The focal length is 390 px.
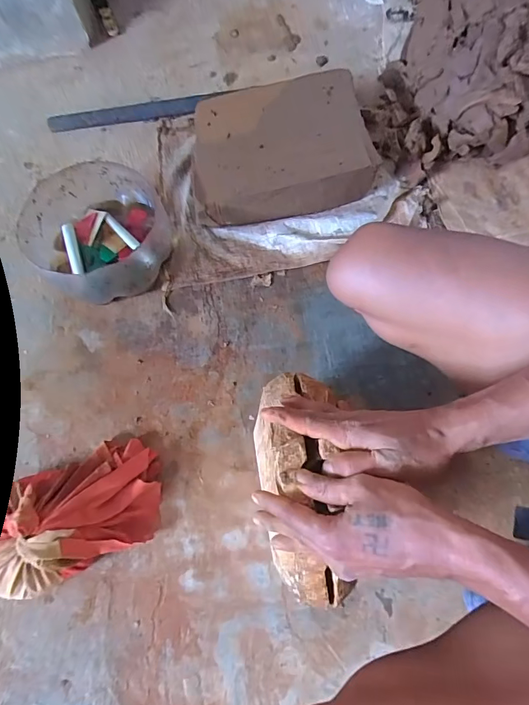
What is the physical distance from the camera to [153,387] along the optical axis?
0.679 m

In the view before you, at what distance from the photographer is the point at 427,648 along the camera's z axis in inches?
13.80

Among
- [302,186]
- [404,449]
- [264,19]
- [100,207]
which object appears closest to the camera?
[404,449]

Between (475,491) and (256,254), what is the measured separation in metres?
0.549

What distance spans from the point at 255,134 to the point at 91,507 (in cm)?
68.9

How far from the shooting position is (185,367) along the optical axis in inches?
27.06

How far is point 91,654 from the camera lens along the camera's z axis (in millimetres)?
542

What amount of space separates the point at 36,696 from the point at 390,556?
55.8 centimetres

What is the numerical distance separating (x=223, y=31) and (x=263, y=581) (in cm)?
124.4

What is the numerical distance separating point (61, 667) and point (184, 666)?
16.7 cm

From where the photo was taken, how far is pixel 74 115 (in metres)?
0.894

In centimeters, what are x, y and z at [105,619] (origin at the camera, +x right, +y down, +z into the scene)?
(-22.7, 38.0, 55.6)

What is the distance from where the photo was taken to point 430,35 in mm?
739

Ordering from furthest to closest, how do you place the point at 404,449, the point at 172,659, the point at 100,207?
the point at 100,207 → the point at 172,659 → the point at 404,449

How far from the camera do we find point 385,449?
13.22 inches

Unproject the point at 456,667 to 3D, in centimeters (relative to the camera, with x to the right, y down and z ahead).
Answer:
(15.7, 25.7, 31.9)

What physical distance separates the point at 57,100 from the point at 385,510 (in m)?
1.111

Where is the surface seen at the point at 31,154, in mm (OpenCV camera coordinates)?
(-532, -450, 891)

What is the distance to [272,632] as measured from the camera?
1.787ft

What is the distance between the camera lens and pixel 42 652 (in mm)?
544

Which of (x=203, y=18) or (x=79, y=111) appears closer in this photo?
(x=79, y=111)

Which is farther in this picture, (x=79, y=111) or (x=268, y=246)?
(x=79, y=111)

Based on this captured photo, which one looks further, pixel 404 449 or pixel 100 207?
pixel 100 207
